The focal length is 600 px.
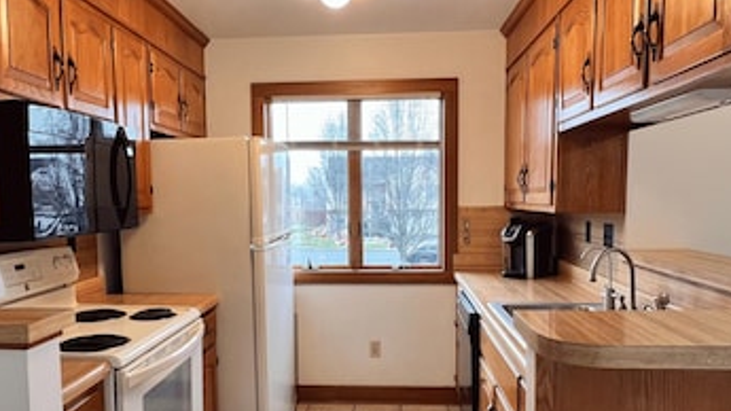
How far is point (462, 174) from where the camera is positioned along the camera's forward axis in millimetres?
3891

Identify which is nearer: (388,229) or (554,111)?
(554,111)

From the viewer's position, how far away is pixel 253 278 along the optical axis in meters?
2.96

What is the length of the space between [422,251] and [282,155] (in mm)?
1178

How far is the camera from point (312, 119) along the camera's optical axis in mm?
3965

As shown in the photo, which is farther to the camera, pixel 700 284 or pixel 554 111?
pixel 554 111

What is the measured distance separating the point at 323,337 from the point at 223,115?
1607mm

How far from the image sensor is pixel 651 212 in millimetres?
2769

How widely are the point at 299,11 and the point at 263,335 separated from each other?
1789mm

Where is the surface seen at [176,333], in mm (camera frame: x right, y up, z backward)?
(-740, -504, -2248)

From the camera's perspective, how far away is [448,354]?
3.88 meters

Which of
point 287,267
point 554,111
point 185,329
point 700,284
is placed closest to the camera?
point 700,284

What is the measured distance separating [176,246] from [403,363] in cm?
173

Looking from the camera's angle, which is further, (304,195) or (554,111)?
(304,195)

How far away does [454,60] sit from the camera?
3884 mm

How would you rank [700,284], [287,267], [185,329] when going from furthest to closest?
[287,267], [185,329], [700,284]

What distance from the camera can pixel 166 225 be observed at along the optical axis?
9.74 ft

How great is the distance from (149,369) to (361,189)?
2256 mm

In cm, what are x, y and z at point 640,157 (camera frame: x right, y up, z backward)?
(121, 20, -277)

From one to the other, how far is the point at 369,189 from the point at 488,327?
5.54 feet

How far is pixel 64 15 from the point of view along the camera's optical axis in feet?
7.08

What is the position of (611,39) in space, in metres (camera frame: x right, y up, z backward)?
(0.82, 0.56, -2.14)

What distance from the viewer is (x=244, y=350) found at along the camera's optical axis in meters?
2.98
